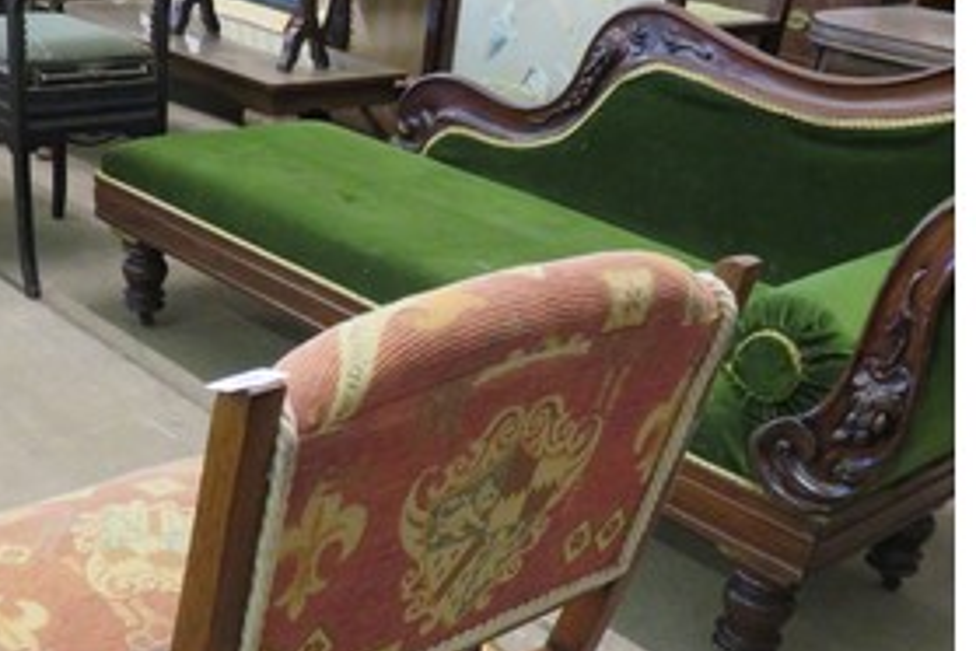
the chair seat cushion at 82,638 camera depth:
49.7in
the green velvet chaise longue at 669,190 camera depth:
92.2in
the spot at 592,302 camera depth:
38.5in
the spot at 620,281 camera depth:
39.1in
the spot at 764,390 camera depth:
70.5in
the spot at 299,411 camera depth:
35.4in
